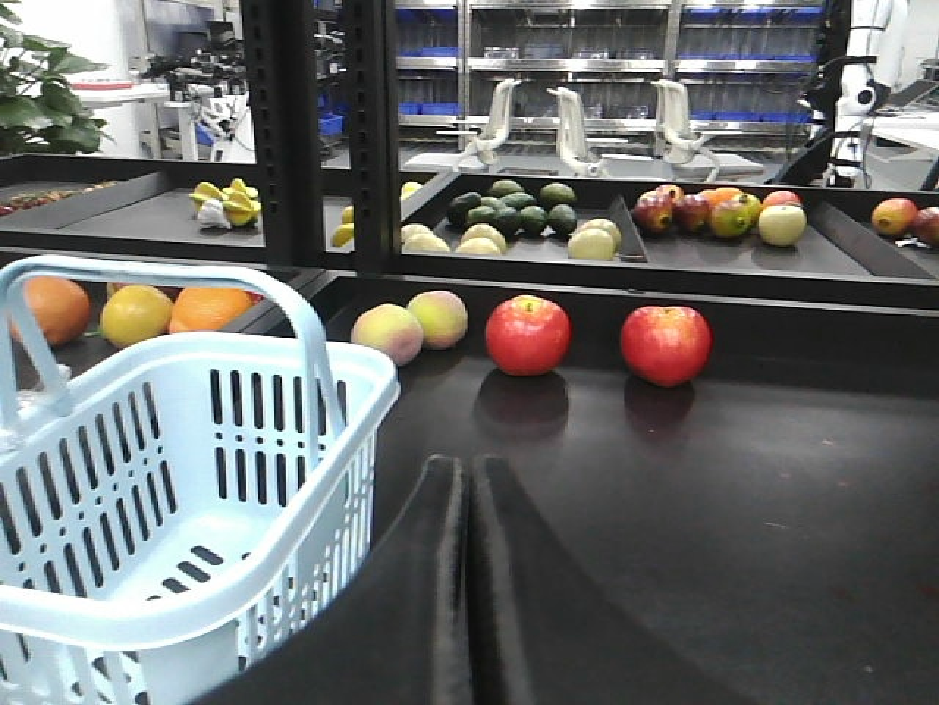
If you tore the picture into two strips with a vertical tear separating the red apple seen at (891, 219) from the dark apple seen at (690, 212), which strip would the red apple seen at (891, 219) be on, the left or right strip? right
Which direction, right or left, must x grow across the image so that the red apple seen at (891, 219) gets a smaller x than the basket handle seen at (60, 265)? left
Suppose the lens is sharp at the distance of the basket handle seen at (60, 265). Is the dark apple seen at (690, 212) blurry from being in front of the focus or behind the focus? behind the focus
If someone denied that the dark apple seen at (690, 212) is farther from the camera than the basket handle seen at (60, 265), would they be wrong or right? wrong
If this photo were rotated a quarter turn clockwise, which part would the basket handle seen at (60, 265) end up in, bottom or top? top
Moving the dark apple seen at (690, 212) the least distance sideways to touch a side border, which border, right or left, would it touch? right
